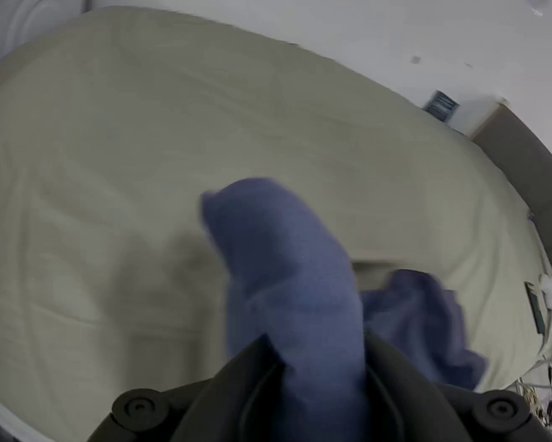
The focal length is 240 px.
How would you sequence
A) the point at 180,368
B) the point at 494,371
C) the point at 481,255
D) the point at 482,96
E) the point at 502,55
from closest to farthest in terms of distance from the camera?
1. the point at 180,368
2. the point at 494,371
3. the point at 481,255
4. the point at 502,55
5. the point at 482,96

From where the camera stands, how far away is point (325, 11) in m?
0.705

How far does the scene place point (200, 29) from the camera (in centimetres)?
57.7

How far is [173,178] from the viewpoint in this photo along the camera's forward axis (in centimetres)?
26.0

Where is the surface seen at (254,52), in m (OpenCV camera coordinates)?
(-0.081, -0.470, 0.571)

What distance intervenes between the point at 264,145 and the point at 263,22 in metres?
0.815

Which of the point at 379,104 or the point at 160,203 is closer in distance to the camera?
the point at 160,203

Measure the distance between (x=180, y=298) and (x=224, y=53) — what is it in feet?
1.886

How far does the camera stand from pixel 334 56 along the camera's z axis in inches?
33.82

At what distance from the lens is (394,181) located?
0.415m

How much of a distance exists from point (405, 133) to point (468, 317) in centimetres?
53.5

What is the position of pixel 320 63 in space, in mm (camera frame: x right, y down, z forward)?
(137, -565, 726)

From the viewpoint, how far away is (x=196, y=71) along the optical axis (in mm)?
405

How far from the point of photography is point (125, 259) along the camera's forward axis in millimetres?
197

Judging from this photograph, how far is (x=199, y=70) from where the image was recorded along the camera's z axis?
16.13 inches

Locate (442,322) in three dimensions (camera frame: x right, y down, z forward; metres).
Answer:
(0.156, 0.102, 0.180)

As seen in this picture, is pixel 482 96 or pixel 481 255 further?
pixel 482 96

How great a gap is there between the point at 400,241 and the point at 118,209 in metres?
0.371

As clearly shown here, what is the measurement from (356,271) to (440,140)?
0.785m

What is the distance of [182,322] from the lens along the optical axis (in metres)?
0.186

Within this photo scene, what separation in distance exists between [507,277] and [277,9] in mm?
1209

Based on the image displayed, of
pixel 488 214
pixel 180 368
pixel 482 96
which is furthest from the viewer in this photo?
pixel 482 96

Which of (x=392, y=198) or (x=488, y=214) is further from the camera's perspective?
(x=488, y=214)
